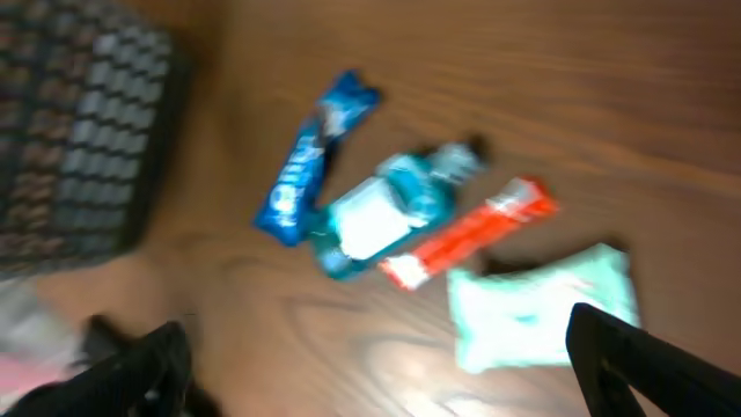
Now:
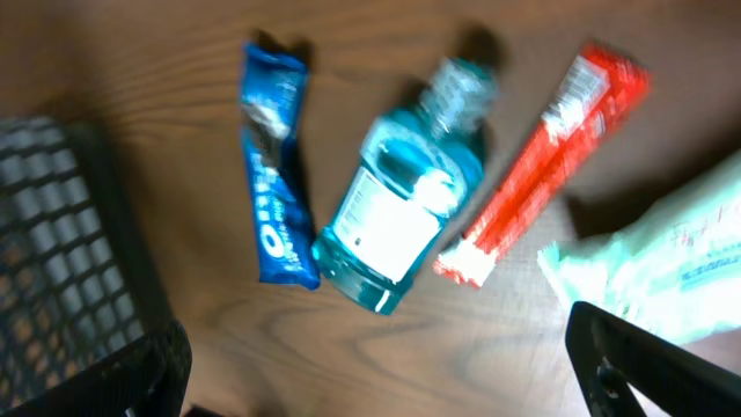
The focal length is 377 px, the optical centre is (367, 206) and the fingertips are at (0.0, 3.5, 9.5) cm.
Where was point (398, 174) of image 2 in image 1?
[396, 191]
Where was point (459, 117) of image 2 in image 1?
[447, 175]
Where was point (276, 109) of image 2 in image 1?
[340, 117]
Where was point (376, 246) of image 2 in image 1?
[357, 230]
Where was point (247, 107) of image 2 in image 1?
[323, 106]
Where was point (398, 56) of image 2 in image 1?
[429, 126]
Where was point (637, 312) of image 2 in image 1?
[489, 333]
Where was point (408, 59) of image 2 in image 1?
[433, 130]
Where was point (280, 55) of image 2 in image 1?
[364, 90]
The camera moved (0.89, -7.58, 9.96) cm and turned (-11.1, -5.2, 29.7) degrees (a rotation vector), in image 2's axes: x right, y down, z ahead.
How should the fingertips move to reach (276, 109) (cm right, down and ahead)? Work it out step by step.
Match in image 1: (340, 117)
Lens distortion: small
With the camera's turn undone = (340, 117) rotated by (11.1, 5.2, -29.7) degrees = (310, 58)
Disparity in y = 58 − 109 = -51 px
Pixels from centre = 58 − 206 = -148 px
Depth = (focal length × move down − pixels from centre × move ahead) / disparity = (377 × (-7.58) − (-148) × 9.96) / (-51) = (-2857.66 − (-1474.08)) / (-51) = -1383.58 / (-51) = 27.1 cm
Right of the camera = (x − centre x) × depth / focal length = (276 − 367) × 27.1 / 377 = -6.5 cm
Down from the camera = (y − centre y) × depth / focal length = (109 − 206) × 27.1 / 377 = -7.0 cm
From the fingertips = (right, down, depth) − fingertips = (-6.5, -7.0, 27.1) − (0.0, 3.5, 9.5) = (-6.5, -10.5, 17.6) cm
Between the fingers? no
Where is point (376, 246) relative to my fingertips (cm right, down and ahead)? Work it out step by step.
Match in image 1: (357, 230)
Lens distortion: small
With the camera's turn undone = (357, 230) rotated by (11.1, 5.2, -29.7) degrees = (385, 153)
Disparity in y = 153 − 246 = -93 px
Pixels from centre = 153 − 206 = -53 px
Depth = (focal length × move down − pixels from centre × move ahead) / disparity = (377 × (-7.58) − (-53) × 9.96) / (-93) = (-2857.66 − (-527.88)) / (-93) = -2329.78 / (-93) = 25.1 cm
Right of the camera = (x − centre x) × depth / focal length = (376 − 367) × 25.1 / 377 = 0.6 cm
Down from the camera = (y − centre y) × depth / focal length = (246 − 206) × 25.1 / 377 = 2.7 cm
From the fingertips = (right, down, depth) − fingertips = (0.6, 2.7, 25.1) − (0.0, 3.5, 9.5) = (0.6, -0.8, 15.6) cm
Between the fingers? no
